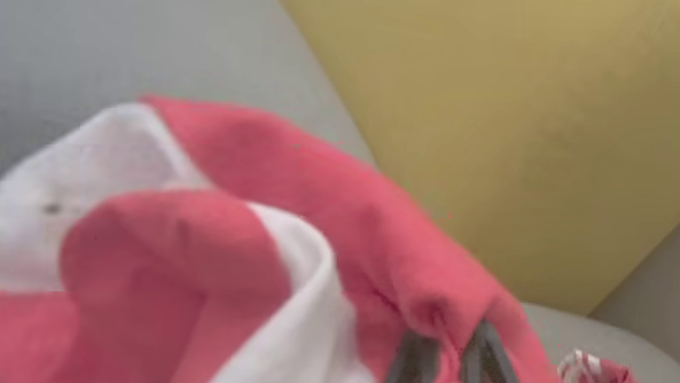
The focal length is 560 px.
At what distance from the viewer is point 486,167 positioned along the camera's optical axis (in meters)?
0.563

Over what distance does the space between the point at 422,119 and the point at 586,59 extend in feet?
0.667

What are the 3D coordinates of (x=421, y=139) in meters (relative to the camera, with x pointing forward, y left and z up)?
(0.647, -0.093, 0.059)

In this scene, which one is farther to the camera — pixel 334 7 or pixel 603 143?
pixel 334 7

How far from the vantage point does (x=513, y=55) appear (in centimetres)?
56.7

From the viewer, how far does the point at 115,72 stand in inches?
18.55

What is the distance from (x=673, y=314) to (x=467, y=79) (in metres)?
0.399

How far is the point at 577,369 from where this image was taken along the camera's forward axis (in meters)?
0.314

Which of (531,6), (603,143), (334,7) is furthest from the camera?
(334,7)

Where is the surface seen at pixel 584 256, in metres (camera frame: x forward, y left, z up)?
(0.608, -0.279, -0.071)

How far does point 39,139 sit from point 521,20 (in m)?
0.429

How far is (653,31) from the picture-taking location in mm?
484

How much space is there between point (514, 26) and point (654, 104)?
0.160m

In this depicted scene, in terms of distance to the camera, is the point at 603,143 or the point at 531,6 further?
the point at 531,6

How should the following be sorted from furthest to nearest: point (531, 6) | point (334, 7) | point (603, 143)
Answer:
point (334, 7) > point (531, 6) > point (603, 143)

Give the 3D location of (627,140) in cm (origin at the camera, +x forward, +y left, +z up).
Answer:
(51.8, -27.6, 5.3)

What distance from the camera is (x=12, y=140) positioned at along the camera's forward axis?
0.411m

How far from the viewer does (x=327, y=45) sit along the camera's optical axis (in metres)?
0.891

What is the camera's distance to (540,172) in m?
0.532

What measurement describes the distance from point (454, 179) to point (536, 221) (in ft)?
0.317

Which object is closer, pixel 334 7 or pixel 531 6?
pixel 531 6

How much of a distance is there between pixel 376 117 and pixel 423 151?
4.46 inches

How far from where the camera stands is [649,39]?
1.591ft
